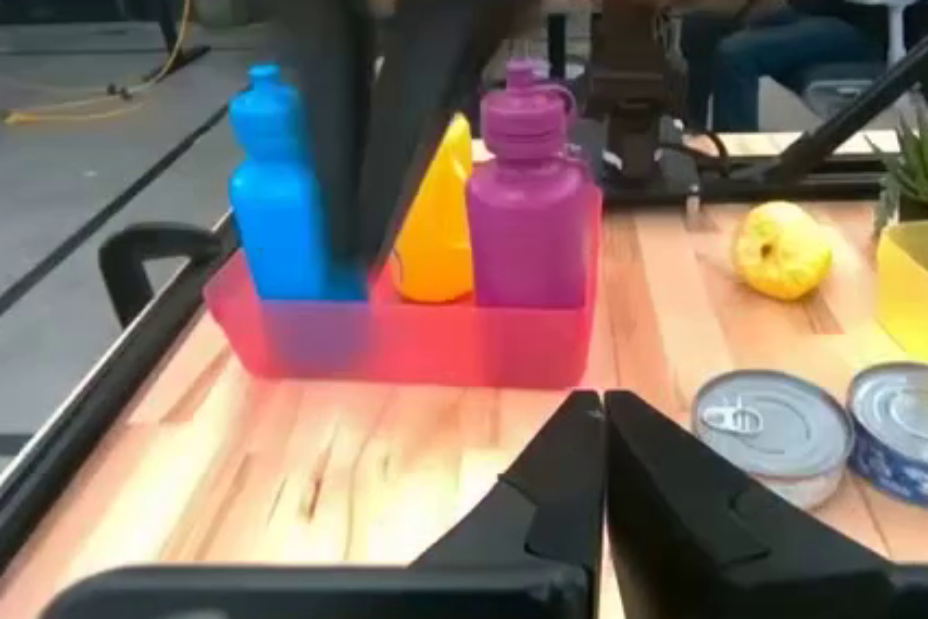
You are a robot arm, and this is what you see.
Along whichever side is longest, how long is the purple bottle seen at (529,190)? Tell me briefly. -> 14.1 centimetres, roughly.
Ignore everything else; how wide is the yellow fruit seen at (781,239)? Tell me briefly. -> It's about 7.1 centimetres across.
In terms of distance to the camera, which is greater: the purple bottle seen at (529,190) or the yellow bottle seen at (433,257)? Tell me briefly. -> I think the yellow bottle.
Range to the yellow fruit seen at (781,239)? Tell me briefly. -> Its depth is about 51.9 centimetres.
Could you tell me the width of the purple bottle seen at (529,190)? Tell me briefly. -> My estimate is 7.1 centimetres.
